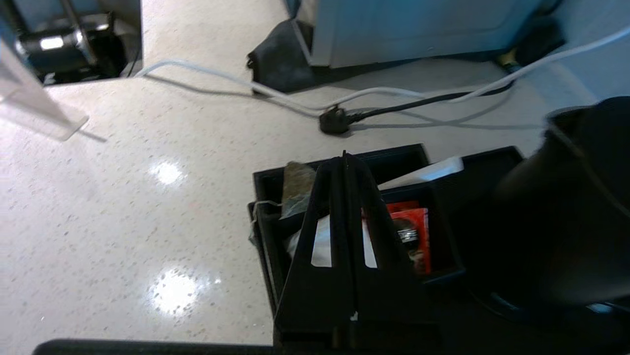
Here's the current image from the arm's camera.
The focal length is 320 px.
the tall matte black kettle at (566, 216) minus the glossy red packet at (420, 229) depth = -9 centimeters
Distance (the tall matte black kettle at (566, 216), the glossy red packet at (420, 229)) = 12 centimeters
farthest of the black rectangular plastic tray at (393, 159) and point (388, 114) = Point (388, 114)
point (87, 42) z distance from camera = 103 centimeters
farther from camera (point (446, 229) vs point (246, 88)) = Point (246, 88)
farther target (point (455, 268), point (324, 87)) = Point (324, 87)
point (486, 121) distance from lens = 48 centimeters
